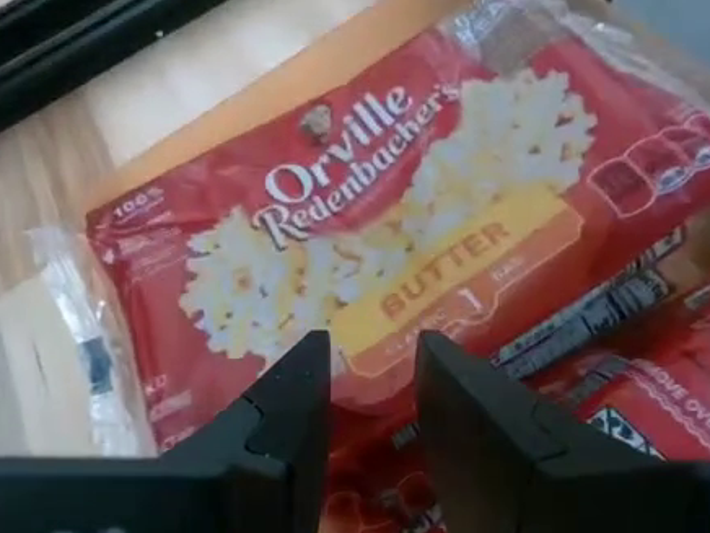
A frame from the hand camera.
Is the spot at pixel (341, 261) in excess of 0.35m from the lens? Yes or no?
No

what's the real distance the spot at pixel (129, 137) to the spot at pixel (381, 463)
Roughly 0.211m

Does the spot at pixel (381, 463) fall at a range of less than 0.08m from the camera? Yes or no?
No

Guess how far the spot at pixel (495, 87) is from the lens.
Roughly 0.170m

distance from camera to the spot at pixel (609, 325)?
Roughly 0.183m

